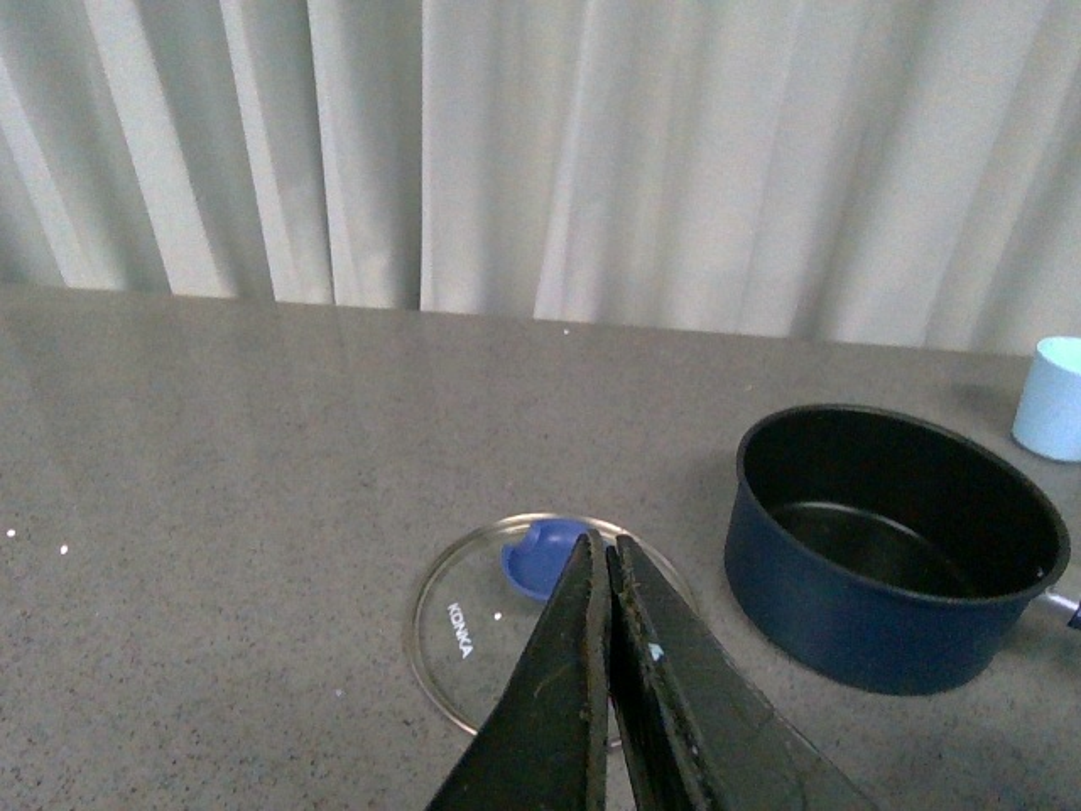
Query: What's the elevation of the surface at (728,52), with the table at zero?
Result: 274 millimetres.
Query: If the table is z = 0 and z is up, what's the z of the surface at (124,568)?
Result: 0 millimetres.
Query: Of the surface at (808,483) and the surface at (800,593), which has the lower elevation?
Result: The surface at (808,483).
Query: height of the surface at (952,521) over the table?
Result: 32 millimetres.
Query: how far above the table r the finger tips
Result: 240 millimetres.
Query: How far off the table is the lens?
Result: 312 millimetres.
